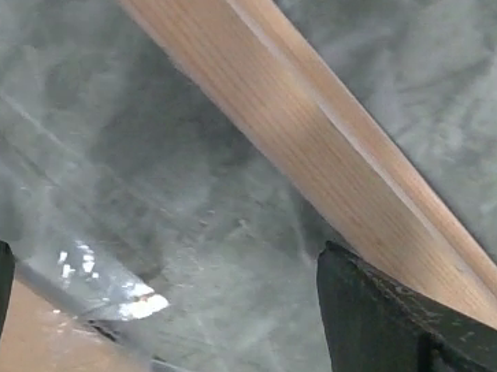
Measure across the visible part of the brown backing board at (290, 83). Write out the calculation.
Physical size ≈ 2.4 cm
Opposite edges: (243, 130), (318, 57)
Apparent size = sqrt((318 - 243)^2 + (130 - 57)^2) = 105 px
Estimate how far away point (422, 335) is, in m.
0.09
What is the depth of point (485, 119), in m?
0.14
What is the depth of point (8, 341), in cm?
17.3
